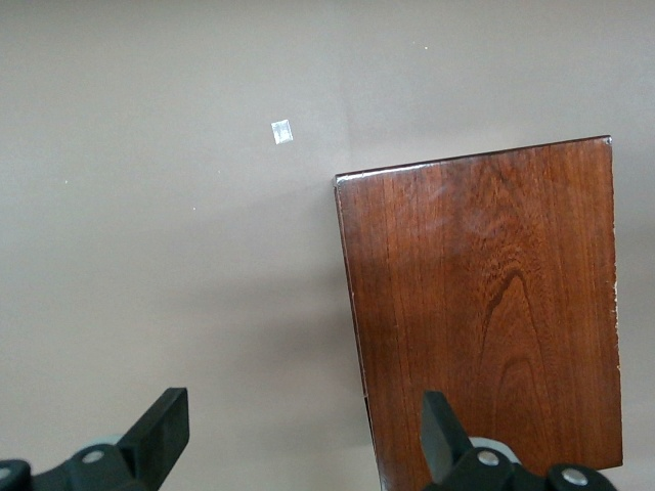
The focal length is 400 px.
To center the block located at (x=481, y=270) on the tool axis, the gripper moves 153 millimeters right and 24 millimeters up.
